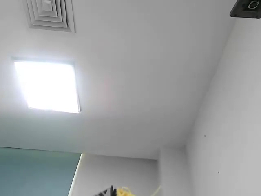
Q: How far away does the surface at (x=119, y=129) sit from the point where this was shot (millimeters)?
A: 1283 millimeters
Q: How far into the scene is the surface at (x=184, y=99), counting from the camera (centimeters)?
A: 108.0 centimeters
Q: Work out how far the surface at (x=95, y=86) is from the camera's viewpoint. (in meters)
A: 1.088 meters
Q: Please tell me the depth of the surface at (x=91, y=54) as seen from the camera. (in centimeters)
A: 97.1 centimeters
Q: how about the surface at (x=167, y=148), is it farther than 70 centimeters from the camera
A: Yes
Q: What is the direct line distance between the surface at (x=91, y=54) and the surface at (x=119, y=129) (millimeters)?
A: 562 millimeters
